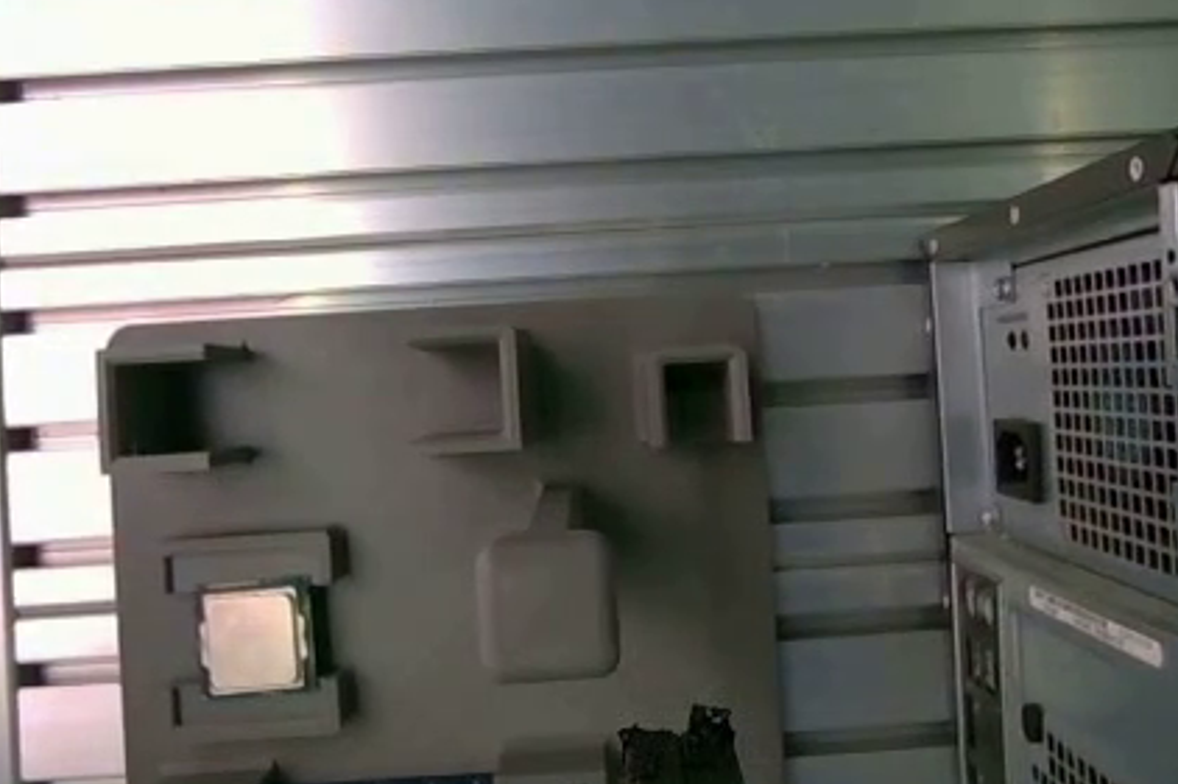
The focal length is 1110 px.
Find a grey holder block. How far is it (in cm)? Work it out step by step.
Pixel: (693, 400)
Opposite edges: (638, 400), (750, 392)
Apparent size = sqrt((750 - 638)^2 + (400 - 392)^2) = 112 px
Real size ≈ 3.4 cm
Depth = focal length * real size / apparent size = 1110 * 3.4 / 112 = 33.7 cm
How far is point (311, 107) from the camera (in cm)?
37.9
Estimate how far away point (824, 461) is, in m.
0.378
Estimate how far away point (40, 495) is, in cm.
37.3
